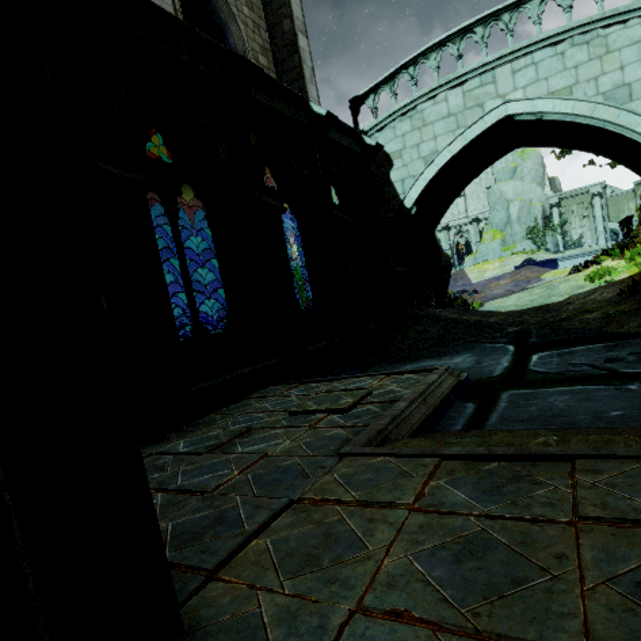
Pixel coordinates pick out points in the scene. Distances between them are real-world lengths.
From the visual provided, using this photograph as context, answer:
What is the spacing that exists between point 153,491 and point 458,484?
8.03 ft

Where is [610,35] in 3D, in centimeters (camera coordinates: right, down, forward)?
(705, -686, 1133)

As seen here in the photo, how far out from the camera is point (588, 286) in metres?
14.0

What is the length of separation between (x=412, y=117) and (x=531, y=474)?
1330 centimetres

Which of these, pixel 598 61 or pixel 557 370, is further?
pixel 598 61

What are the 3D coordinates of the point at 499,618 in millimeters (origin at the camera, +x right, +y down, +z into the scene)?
(653, 1093, 1513)

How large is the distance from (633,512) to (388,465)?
1.46 meters

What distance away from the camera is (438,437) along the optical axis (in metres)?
4.04

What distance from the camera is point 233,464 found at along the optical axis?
373cm

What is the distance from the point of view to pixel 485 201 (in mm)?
48293

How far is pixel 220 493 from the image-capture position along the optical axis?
10.2 ft

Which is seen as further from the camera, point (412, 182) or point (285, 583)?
point (412, 182)

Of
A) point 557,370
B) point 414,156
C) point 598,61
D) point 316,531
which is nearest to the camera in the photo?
point 316,531

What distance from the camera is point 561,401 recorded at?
15.5 feet

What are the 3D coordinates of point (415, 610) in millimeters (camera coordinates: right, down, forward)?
(373, 1146, 1626)

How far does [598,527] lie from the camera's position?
193cm

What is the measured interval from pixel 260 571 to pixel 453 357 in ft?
24.8

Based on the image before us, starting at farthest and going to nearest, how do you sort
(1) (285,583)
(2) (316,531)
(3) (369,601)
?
(2) (316,531) > (1) (285,583) > (3) (369,601)

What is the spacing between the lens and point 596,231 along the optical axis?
142ft

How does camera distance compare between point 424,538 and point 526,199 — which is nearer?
point 424,538

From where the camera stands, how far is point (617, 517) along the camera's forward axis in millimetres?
1949

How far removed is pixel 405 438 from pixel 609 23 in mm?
12665

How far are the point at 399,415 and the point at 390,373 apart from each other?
7.68 ft
